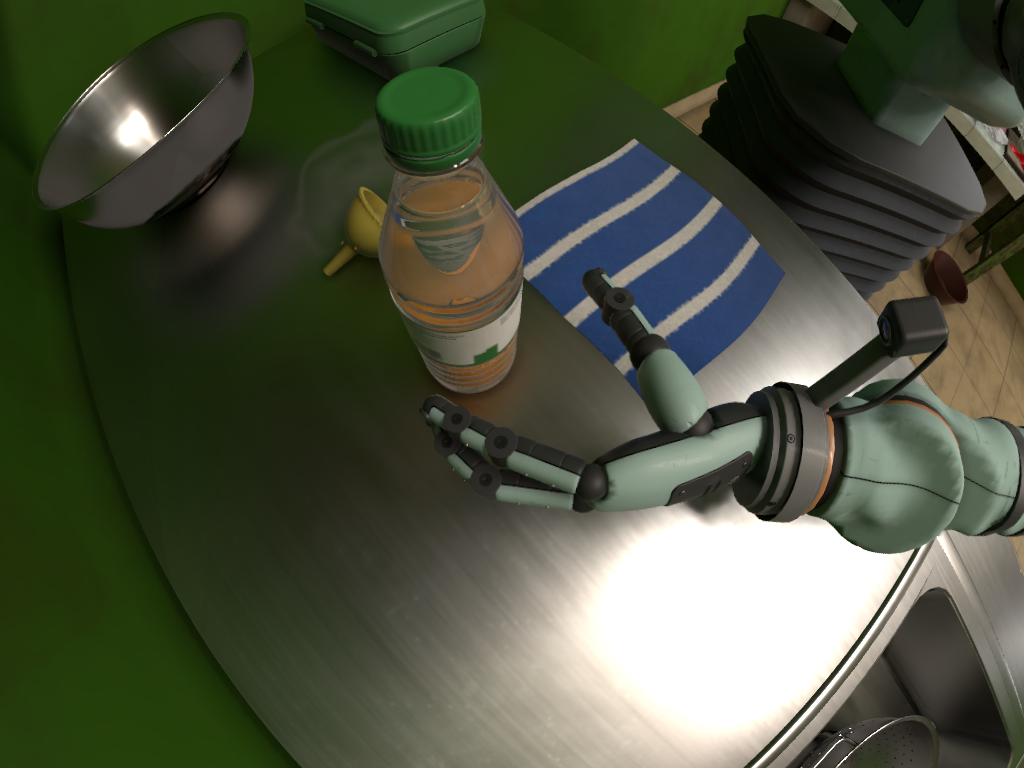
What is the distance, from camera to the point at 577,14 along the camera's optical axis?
828mm

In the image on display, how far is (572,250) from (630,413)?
0.436 ft

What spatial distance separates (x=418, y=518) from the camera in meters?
0.286

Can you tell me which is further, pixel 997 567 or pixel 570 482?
pixel 997 567

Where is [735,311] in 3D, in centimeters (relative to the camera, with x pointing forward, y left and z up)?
(33.3, -17.8, 5.8)

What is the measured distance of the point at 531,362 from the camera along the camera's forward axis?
0.318 meters

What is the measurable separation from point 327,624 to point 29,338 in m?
0.367

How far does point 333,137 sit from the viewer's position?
0.381 meters

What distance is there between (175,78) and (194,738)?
0.621 m

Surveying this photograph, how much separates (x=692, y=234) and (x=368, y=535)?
0.342 meters

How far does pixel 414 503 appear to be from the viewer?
0.289 meters

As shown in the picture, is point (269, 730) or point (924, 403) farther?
point (269, 730)

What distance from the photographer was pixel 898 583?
0.267 meters

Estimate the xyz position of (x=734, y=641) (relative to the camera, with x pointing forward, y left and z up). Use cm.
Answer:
(26.3, -15.7, -18.2)

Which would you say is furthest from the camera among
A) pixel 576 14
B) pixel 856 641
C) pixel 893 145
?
pixel 576 14

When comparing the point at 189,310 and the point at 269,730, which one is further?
the point at 189,310

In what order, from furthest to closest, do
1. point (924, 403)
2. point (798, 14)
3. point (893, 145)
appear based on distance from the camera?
point (798, 14) > point (893, 145) > point (924, 403)

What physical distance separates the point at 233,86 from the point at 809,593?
607 millimetres

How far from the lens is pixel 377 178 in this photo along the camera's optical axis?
36.4 cm

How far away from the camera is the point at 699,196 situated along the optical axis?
1.197ft

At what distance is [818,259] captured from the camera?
0.354 metres

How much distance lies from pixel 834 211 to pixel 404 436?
0.570 metres

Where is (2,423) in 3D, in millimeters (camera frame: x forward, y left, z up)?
(177, 357, -28)
